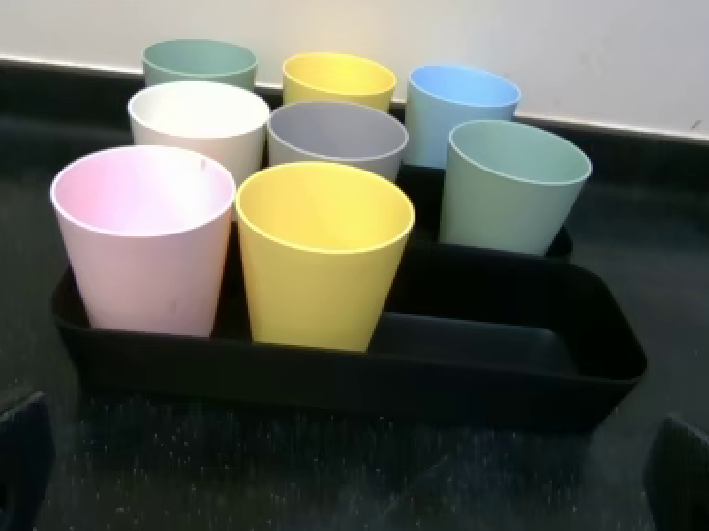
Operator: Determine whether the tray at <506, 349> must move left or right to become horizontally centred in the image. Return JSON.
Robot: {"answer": "left"}
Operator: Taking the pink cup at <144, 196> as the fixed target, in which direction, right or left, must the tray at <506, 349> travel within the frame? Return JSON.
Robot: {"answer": "left"}
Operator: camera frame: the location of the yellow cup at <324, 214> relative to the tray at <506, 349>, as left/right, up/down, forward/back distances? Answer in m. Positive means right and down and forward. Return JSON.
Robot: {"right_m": -0.098, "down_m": -0.070, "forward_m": -0.041}
